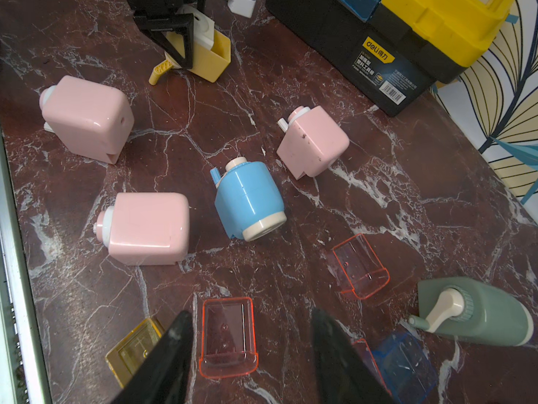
Query: How long is a straight line from the fingertips to the yellow sharpener at pixel (211, 58)? Tell me briefly.
Result: Approximately 342 mm.
